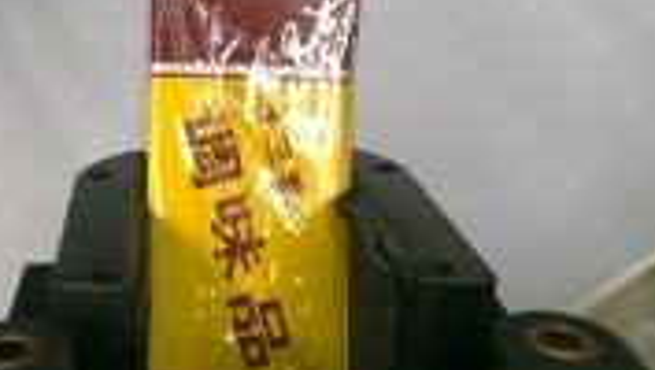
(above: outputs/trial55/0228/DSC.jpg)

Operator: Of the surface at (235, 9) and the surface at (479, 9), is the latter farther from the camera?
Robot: yes
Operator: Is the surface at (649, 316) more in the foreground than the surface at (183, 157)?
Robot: no
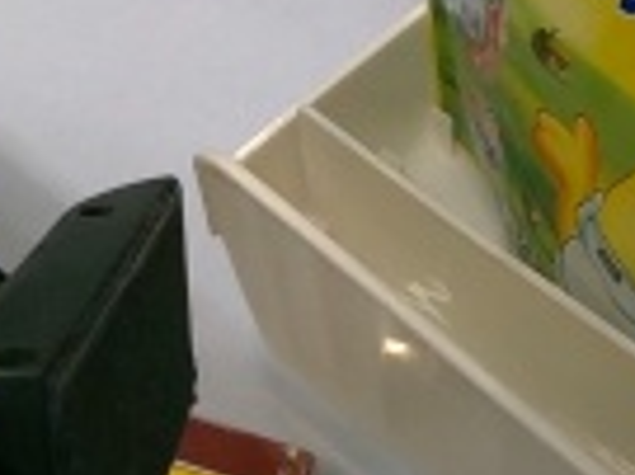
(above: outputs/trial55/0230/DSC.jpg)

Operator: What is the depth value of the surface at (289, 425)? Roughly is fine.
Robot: Roughly 26 centimeters.
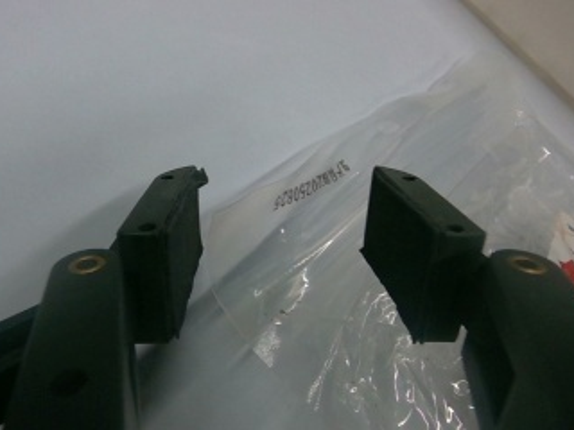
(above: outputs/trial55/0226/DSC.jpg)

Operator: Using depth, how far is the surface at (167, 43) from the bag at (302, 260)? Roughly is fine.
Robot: I'd say 9 centimeters.
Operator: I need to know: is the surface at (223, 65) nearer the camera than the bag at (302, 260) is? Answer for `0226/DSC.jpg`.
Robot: no
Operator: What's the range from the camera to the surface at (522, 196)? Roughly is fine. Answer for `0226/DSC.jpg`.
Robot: 19 centimeters from the camera.
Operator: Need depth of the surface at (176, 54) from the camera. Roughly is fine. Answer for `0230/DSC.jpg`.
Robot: The depth is 33 centimeters.
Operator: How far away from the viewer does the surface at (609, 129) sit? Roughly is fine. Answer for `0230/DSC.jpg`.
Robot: Roughly 18 centimeters.
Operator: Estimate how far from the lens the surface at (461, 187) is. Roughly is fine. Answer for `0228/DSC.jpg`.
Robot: Estimated at 31 centimeters.
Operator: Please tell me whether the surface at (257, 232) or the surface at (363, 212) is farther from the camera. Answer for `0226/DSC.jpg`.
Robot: The surface at (363, 212), I'd say.
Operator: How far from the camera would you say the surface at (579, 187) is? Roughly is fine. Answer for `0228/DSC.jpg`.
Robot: Its depth is about 31 centimeters.
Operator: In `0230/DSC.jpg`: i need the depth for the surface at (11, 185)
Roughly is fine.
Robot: It's 31 centimeters away.
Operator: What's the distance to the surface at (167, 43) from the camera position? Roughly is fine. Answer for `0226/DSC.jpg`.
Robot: The depth is 14 centimeters.
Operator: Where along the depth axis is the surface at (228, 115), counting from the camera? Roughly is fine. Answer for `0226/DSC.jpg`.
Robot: The camera is 14 centimeters from the surface at (228, 115).
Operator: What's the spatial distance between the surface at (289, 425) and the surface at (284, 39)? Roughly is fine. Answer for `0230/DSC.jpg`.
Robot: Estimated: 13 centimeters.
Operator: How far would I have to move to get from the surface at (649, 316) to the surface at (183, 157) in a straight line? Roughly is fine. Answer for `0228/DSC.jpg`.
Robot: About 24 centimeters.
